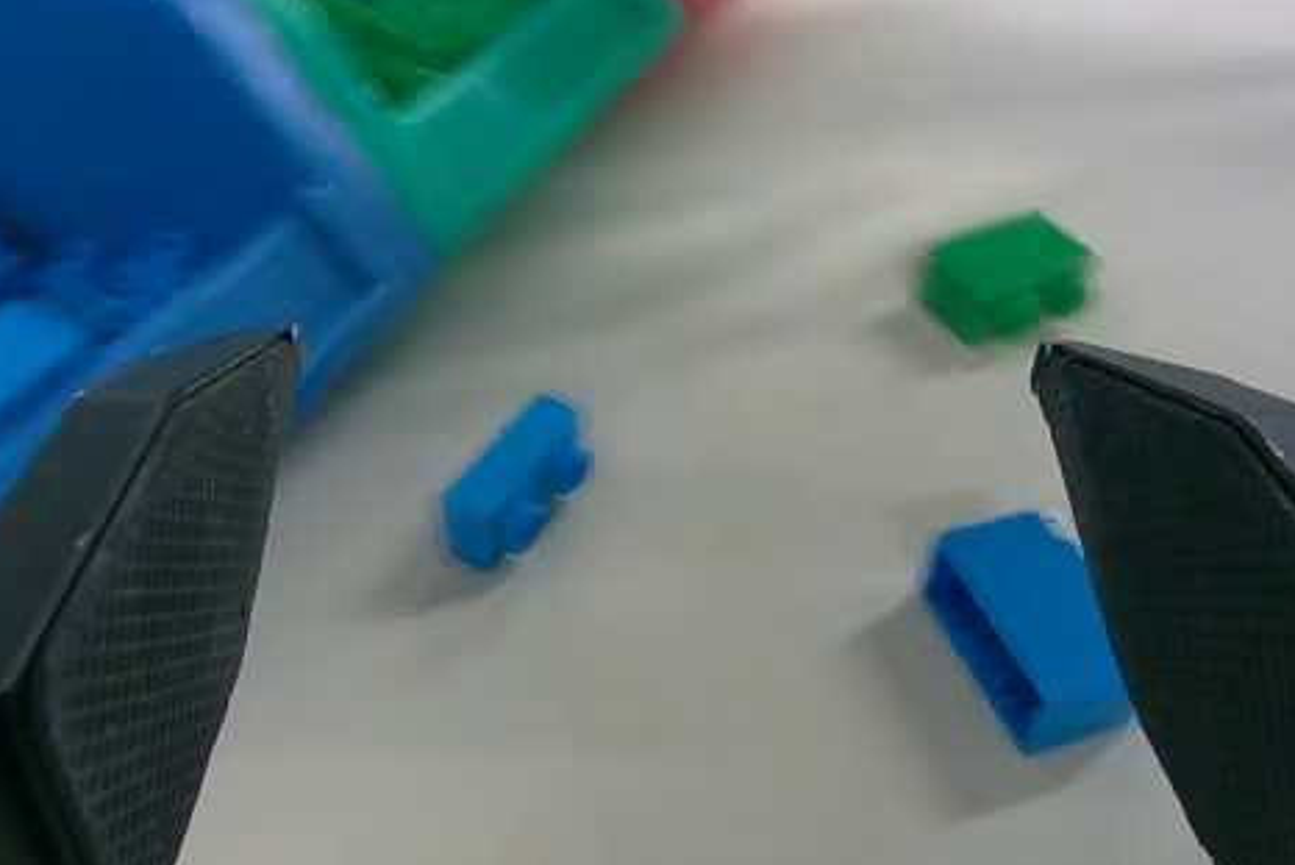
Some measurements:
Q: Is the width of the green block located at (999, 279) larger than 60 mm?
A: no
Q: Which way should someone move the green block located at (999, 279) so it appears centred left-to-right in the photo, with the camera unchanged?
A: left
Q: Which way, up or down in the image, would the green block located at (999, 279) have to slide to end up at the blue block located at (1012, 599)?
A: down
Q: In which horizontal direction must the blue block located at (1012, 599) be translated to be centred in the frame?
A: left
